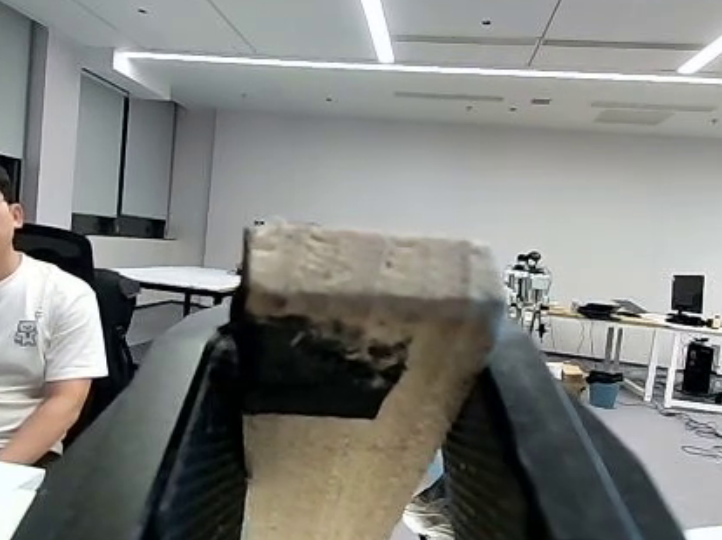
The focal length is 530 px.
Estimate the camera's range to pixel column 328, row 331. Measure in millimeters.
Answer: Pixel column 328, row 331 sits about 63 mm away.
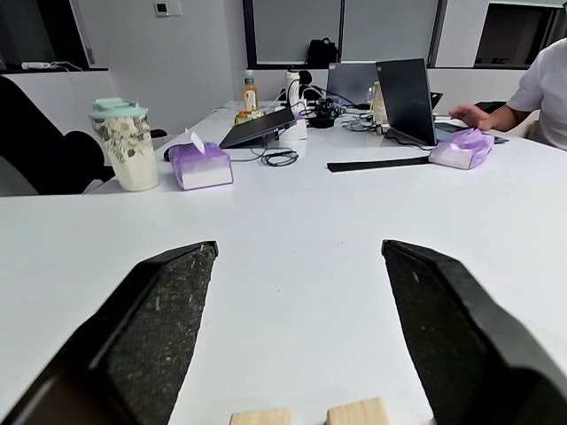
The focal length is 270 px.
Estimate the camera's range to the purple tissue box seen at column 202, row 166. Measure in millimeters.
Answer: The purple tissue box seen at column 202, row 166 sits about 500 mm away.
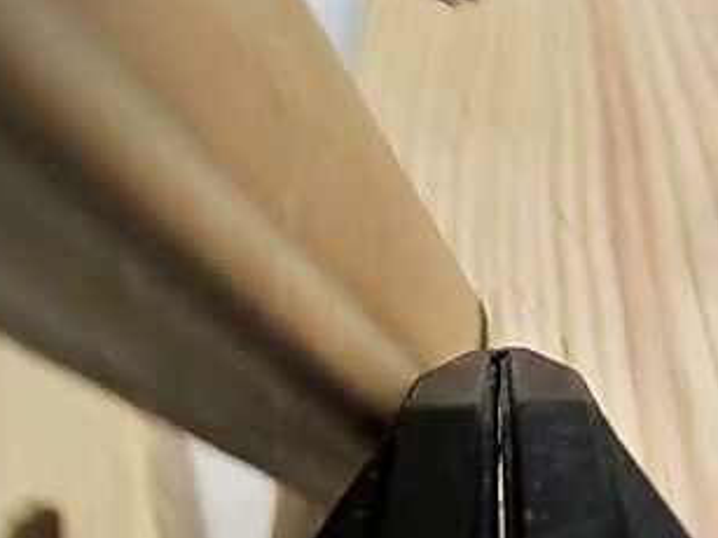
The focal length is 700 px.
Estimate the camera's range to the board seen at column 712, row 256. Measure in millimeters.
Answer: The board seen at column 712, row 256 sits about 113 mm away.
